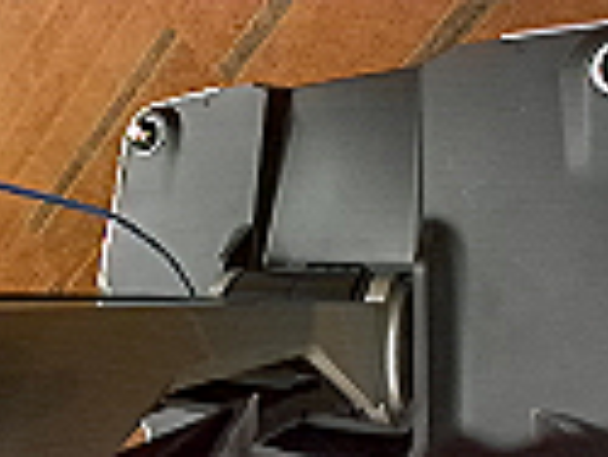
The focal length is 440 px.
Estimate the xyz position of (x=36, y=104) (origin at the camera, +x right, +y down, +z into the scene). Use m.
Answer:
(-0.663, -0.310, 1.134)

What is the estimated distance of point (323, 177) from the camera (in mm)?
499

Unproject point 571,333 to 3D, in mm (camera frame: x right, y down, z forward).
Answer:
(218, 86, 347)

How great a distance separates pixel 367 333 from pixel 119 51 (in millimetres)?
971

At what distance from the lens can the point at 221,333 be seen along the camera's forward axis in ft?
0.668

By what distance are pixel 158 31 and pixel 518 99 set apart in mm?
795

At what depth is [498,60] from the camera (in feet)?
1.332

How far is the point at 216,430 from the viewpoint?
0.113 meters

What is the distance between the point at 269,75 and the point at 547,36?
0.565m

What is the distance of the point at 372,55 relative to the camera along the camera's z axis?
747 millimetres

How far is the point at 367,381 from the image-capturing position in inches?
11.70

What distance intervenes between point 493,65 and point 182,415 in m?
0.482

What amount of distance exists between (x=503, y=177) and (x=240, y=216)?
0.280 metres

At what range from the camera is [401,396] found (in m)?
0.327

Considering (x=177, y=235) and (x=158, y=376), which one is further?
(x=177, y=235)

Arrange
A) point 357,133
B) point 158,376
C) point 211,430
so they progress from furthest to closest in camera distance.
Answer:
point 357,133
point 158,376
point 211,430

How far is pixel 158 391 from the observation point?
0.175m

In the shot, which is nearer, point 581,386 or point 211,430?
point 211,430

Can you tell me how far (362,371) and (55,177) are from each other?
3.529ft

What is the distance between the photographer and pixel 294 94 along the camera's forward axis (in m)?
0.545

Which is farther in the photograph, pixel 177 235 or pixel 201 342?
pixel 177 235

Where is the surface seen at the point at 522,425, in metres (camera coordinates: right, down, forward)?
(0.177, 0.159, 0.345)

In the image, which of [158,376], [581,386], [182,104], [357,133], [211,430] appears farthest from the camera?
[182,104]
